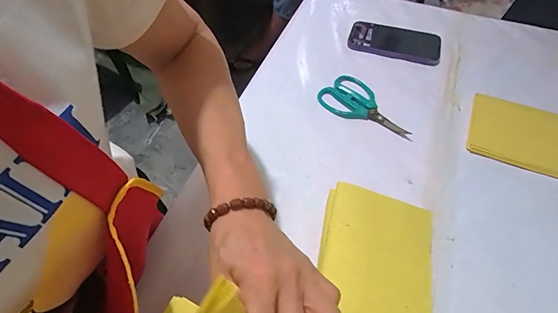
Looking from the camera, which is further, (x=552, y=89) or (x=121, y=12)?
(x=552, y=89)

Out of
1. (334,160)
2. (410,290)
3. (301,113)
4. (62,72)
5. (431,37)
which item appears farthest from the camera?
(431,37)

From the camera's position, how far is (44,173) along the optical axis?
166mm

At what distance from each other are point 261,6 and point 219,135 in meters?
1.613

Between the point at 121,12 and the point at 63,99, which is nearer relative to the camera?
the point at 63,99

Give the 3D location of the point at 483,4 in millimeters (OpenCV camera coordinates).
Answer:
(705, -522, 1150)

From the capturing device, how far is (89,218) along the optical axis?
18.9cm

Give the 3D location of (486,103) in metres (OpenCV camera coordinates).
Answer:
(0.326, -0.084, 0.530)

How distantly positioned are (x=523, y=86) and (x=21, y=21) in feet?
2.710

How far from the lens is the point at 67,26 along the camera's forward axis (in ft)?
0.556

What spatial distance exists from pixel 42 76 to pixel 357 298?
0.983ft

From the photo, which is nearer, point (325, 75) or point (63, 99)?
point (63, 99)

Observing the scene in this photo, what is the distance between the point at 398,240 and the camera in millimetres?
367

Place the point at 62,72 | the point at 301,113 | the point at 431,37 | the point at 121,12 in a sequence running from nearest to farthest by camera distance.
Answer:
the point at 62,72 < the point at 121,12 < the point at 301,113 < the point at 431,37

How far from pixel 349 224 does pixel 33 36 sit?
1.026ft

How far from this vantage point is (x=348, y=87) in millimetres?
565

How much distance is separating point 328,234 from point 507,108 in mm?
374

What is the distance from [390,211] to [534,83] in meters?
0.521

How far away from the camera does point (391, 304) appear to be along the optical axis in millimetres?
321

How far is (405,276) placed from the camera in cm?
34.0

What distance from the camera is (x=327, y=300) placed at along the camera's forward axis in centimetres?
23.1

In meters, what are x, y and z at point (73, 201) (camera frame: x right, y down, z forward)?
(-0.107, 0.023, 0.178)

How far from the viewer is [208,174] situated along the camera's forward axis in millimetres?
287
